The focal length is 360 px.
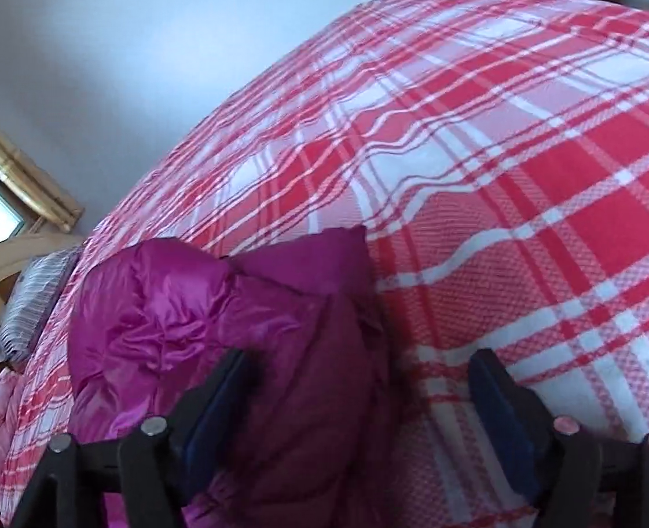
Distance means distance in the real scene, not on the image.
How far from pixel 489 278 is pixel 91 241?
1.55 meters

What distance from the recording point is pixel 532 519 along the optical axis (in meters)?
0.07

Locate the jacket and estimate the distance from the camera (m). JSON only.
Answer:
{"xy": [279, 343], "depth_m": 0.118}

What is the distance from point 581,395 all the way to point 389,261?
0.353ft

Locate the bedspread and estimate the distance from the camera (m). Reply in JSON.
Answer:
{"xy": [598, 215], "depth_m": 0.105}

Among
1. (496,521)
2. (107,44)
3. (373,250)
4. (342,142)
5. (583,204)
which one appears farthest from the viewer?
(107,44)

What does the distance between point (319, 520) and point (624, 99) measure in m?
0.23

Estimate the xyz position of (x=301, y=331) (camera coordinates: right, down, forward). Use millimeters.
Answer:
(-8, 23, 118)

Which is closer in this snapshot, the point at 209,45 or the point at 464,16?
the point at 464,16

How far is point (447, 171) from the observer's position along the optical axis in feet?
0.58

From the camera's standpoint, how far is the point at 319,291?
0.13m

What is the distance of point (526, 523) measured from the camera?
0.07 meters

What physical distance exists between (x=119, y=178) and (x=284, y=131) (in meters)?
2.27

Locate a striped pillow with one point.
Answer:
[30, 302]

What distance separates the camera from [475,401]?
0.09 m

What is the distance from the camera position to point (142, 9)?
1.50 metres

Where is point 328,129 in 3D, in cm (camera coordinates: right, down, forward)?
(0.2, -13.0, 32.7)

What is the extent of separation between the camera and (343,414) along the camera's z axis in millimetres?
101

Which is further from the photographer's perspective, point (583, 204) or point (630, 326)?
point (583, 204)

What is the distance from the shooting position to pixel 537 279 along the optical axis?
0.11m
